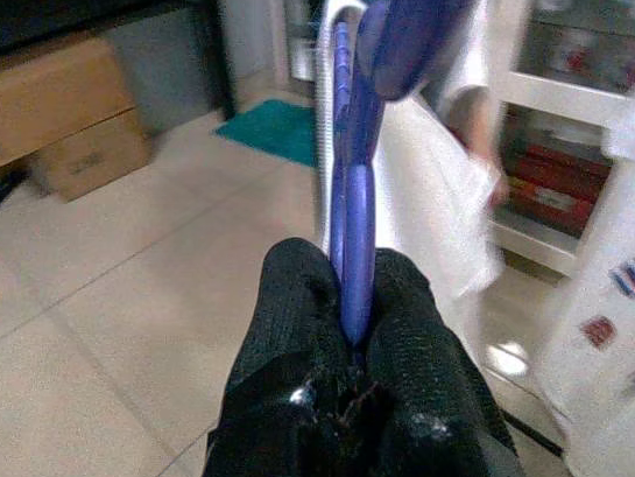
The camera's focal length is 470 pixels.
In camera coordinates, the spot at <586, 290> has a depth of 632 mm.
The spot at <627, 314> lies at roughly 571 mm from the camera.
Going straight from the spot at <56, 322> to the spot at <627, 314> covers 1104 mm.
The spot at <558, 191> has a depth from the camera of 1129 mm.
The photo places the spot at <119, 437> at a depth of 883 mm.
